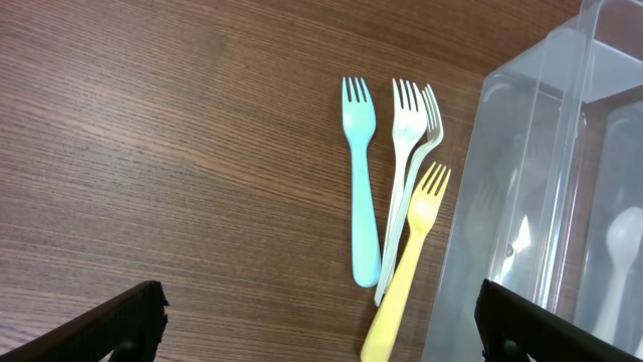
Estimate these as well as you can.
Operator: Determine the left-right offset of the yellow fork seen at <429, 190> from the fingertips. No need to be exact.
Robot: right 0.08 meters
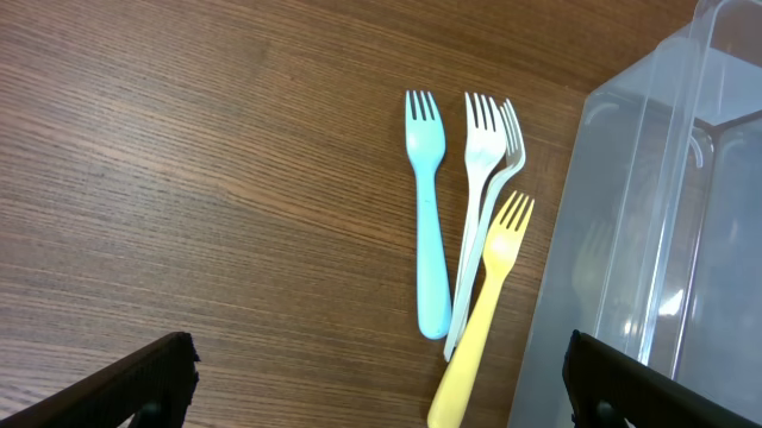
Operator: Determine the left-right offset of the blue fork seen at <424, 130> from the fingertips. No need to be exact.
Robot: right 0.03 meters
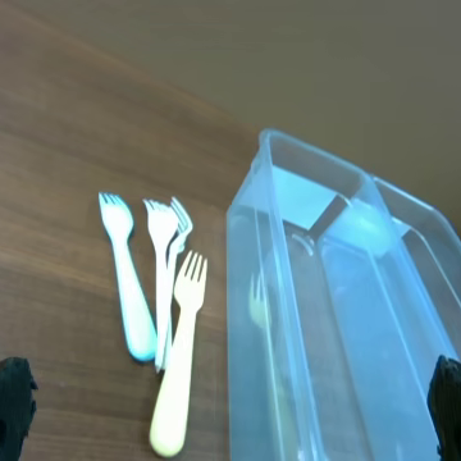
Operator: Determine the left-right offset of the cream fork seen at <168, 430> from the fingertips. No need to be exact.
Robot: left 0.04 meters
